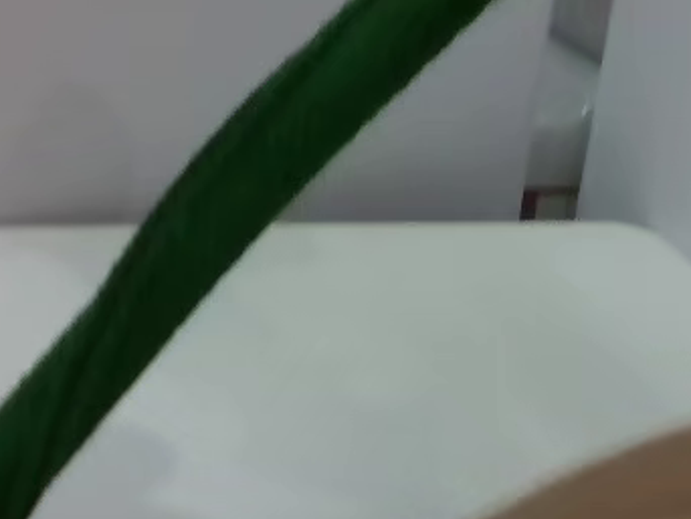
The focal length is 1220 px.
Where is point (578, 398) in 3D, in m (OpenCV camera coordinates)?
(0.113, 0.068, 0.602)

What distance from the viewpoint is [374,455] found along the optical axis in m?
0.537

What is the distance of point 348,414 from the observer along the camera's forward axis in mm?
566

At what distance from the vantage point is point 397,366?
614 mm

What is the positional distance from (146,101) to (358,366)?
9.78 inches

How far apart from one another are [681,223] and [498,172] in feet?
0.424

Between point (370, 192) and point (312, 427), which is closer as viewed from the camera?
point (312, 427)

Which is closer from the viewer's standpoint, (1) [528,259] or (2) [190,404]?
(2) [190,404]

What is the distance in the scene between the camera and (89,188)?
769 mm

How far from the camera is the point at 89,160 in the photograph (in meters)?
0.762

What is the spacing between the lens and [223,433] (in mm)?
543

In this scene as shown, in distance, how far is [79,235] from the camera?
2.414 ft

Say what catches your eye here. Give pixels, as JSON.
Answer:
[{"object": "handle", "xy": [219, 223]}]

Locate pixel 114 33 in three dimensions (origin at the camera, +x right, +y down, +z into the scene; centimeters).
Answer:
(-13.9, -13.6, 73.7)

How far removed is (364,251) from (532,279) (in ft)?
0.331

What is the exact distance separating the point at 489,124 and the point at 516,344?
0.772 ft

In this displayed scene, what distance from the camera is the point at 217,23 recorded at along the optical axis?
2.466 feet
